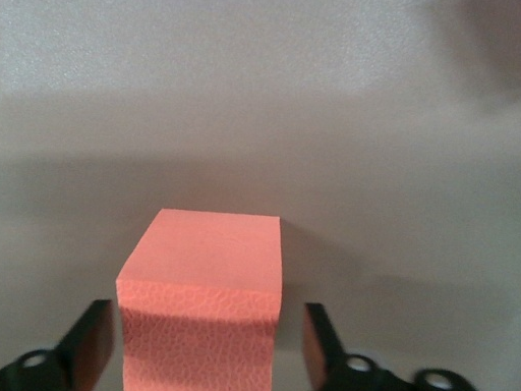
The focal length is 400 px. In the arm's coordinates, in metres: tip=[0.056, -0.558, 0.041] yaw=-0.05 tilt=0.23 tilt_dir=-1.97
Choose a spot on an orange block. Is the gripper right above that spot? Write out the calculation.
Orange block: at (201, 313)
Spot straight below the gripper: (208, 328)
Gap right in the picture: about 0.001 m
Gap up in the picture: about 0.022 m
Picture right, in the arm's axes = (cos(yaw), sin(yaw)) = (cos(-0.05), sin(-0.05)) = (0.999, -0.050)
Picture up, in the arm's axes = (-sin(yaw), cos(yaw)) = (0.050, 0.999)
Move = gap right * picture right + gap up * picture up = 0.001 * (0.999, -0.050) + 0.022 * (0.050, 0.999) = (0.002, 0.022) m
Target = tip + move = (0.056, -0.558) + (0.002, 0.022) = (0.058, -0.536) m
Distance to move = sqrt(0.002^2 + 0.022^2) = 0.022 m
Lined up (within 0.02 m)? 0.022 >= 0.02, so no
